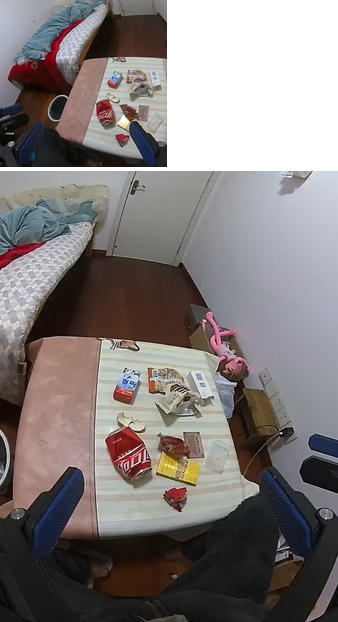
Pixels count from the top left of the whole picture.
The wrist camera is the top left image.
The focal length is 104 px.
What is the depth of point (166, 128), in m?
0.326
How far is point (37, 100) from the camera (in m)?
1.501
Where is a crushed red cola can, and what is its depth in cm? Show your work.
Pixel: (105, 112)
Endpoints: (100, 100), (108, 124)
Size in pixels = √((108 − 100)² + (124 − 100)²) = 25 px
Actual size ≈ 11.7 cm
Depth = focal length × actual size / size in pixels = 104 × 11.7 / 25 = 48.7 cm
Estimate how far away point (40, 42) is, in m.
0.948
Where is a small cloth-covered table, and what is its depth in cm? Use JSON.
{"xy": [87, 85], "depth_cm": 63.3}
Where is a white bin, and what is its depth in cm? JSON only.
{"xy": [57, 108], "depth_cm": 99.8}
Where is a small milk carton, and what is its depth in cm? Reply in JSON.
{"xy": [114, 79], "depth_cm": 53.1}
